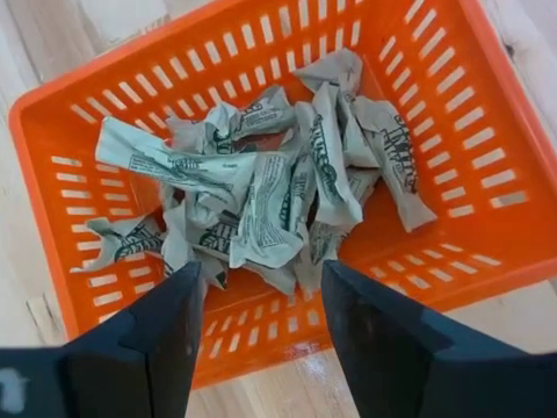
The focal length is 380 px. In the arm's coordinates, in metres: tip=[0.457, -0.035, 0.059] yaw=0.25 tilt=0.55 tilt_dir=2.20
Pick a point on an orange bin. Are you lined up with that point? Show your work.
Orange bin: at (507, 174)
Spot straight below the gripper: (279, 276)
Offset right in the image: about 0.073 m
Offset up in the image: about 0.031 m
Image right, in the arm's axes = (cos(yaw), sin(yaw)) = (cos(0.25), sin(0.25)) = (0.969, 0.247)
Image up, in the arm's axes = (-sin(yaw), cos(yaw)) = (-0.247, 0.969)
Move = offset right * image right + offset up * image up = 0.073 * (0.969, 0.247) + 0.031 * (-0.247, 0.969) = (0.063, 0.048) m
New position = tip + move = (0.457, -0.035) + (0.063, 0.048) = (0.520, 0.013) m
Length of the move = sqrt(0.063^2 + 0.048^2) = 0.079 m
Lined up (within 0.02 m)? 0.079 >= 0.02, so no
